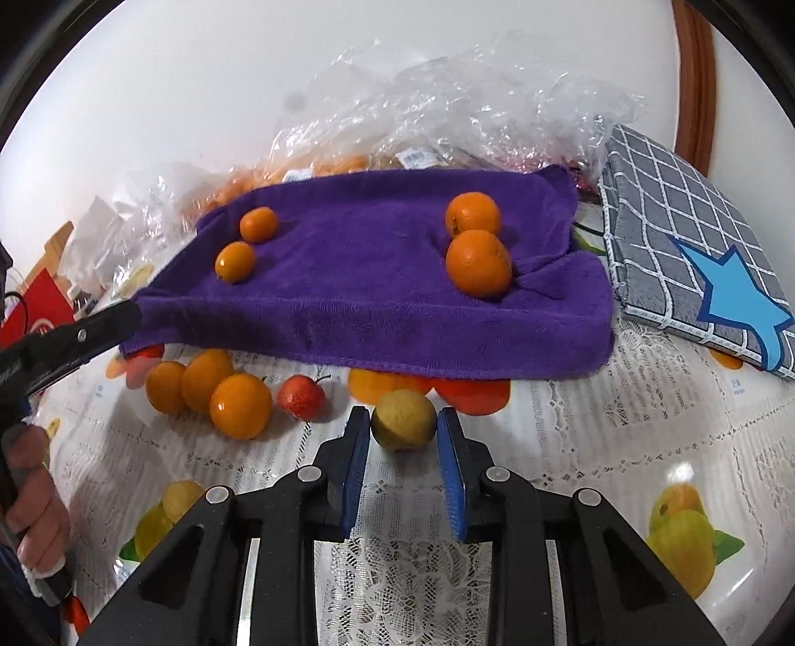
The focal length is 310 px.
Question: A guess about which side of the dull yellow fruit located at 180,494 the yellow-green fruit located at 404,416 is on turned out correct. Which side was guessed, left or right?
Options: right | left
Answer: right

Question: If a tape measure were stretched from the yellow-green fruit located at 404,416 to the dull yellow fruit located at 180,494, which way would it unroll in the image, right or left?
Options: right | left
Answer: left

